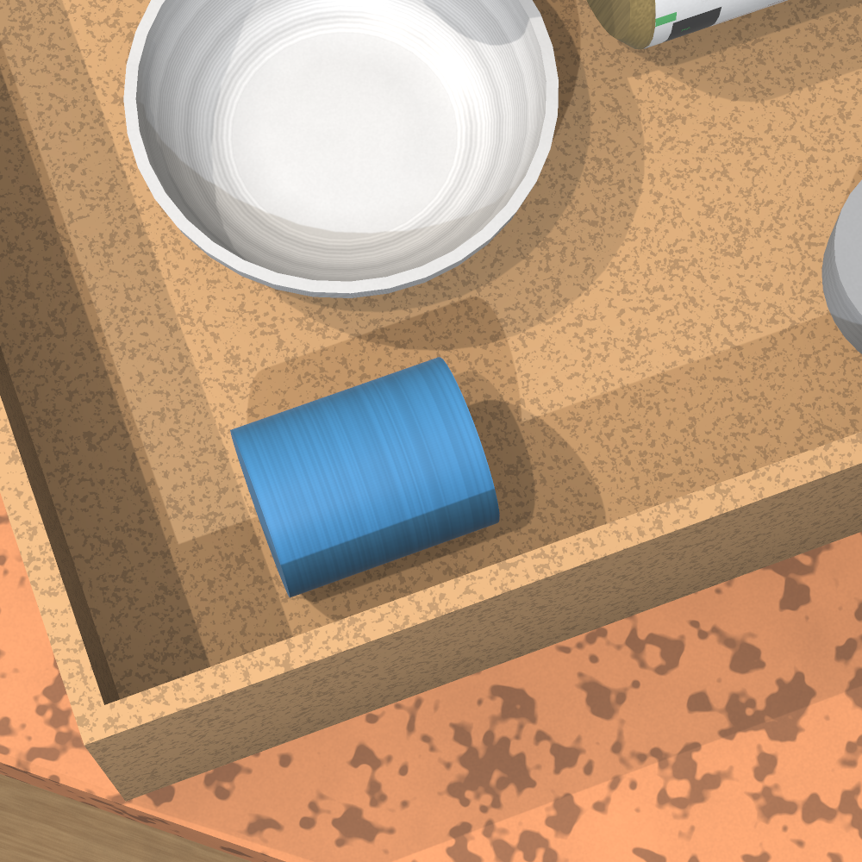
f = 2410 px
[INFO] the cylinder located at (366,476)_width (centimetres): 5.3
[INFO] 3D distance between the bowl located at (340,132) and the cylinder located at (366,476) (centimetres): 10.9
